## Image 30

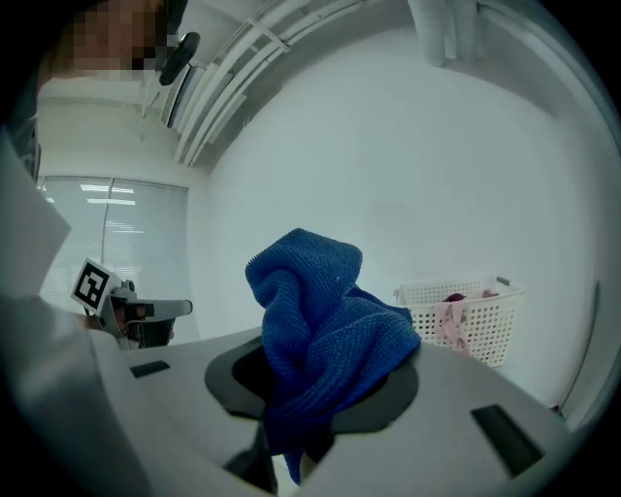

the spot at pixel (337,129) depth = 636 millimeters
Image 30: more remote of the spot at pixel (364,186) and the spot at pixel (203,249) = The spot at pixel (203,249)
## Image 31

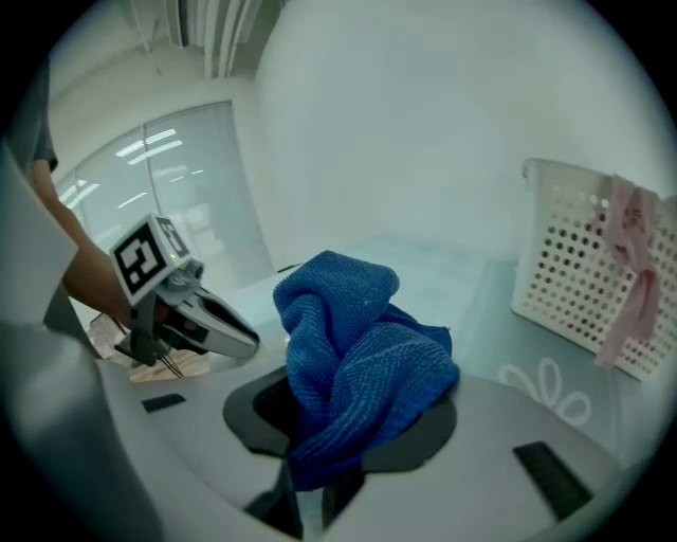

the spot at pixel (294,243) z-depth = 1406 millimeters
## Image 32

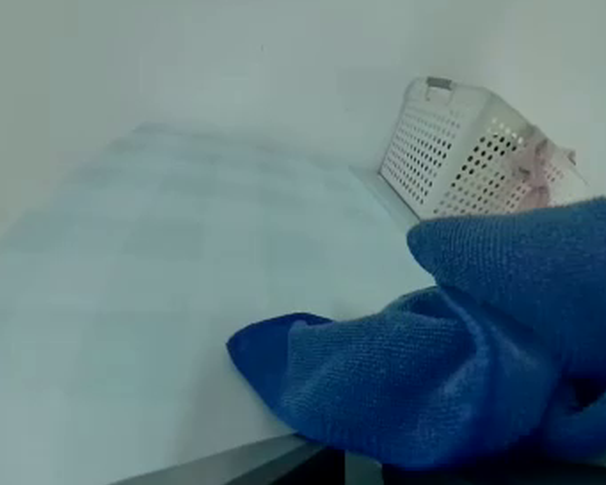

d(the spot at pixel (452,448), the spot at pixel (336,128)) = 554 millimeters
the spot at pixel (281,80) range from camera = 471 millimeters
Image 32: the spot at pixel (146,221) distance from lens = 228 millimeters
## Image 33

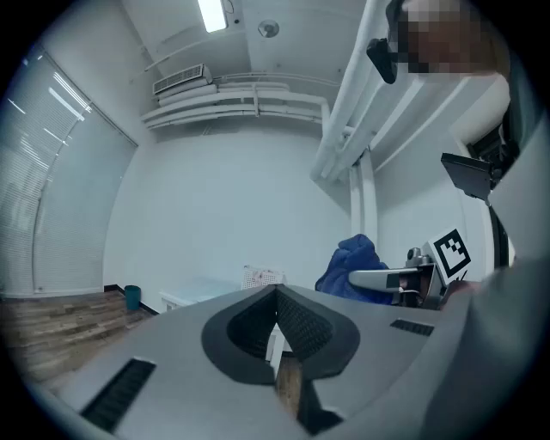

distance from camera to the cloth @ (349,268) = 185 millimeters
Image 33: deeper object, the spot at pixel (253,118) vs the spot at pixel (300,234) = The spot at pixel (253,118)
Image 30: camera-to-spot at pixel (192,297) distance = 1518 millimeters
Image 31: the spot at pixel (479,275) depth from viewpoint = 290 millimeters
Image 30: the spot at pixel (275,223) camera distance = 903 millimeters
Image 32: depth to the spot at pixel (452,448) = 53 millimeters
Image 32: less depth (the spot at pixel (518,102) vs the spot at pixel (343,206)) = The spot at pixel (343,206)
